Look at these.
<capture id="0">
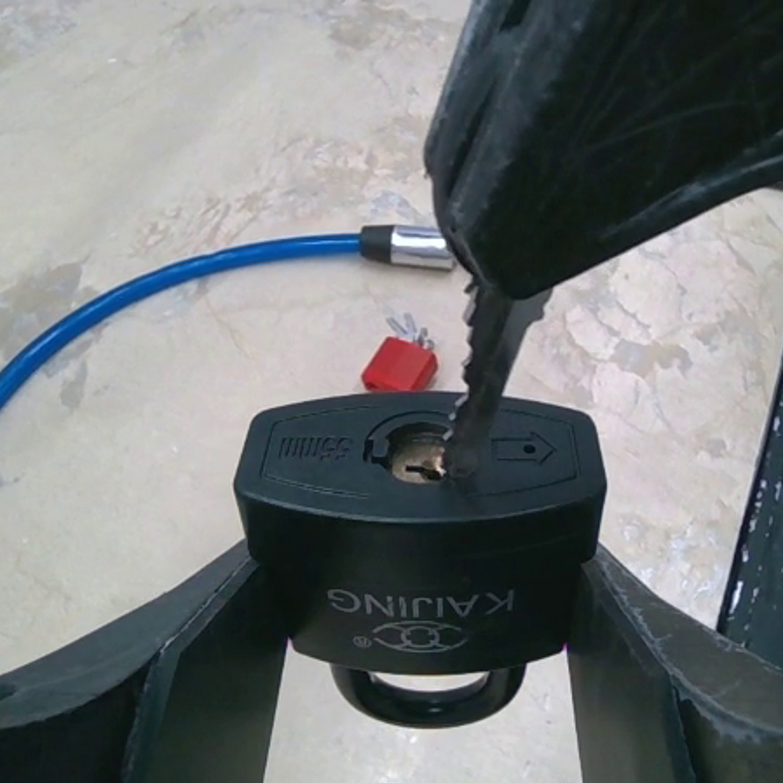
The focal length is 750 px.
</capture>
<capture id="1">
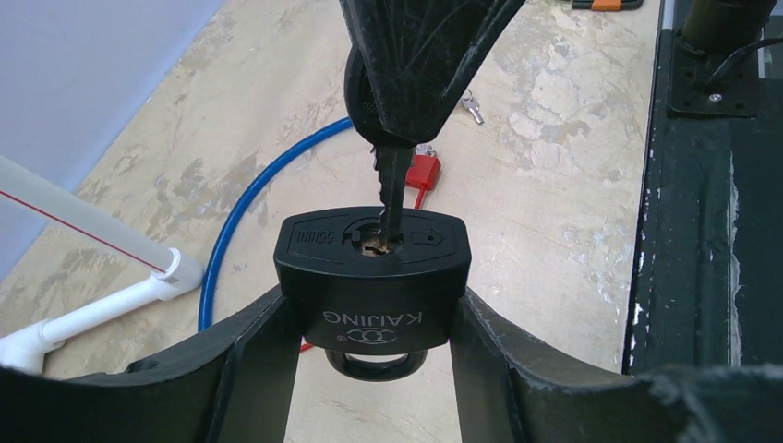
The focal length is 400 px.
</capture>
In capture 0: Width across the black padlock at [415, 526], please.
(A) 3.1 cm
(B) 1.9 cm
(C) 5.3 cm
(C) 5.3 cm
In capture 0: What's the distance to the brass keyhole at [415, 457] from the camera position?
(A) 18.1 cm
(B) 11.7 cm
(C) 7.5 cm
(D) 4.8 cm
(B) 11.7 cm
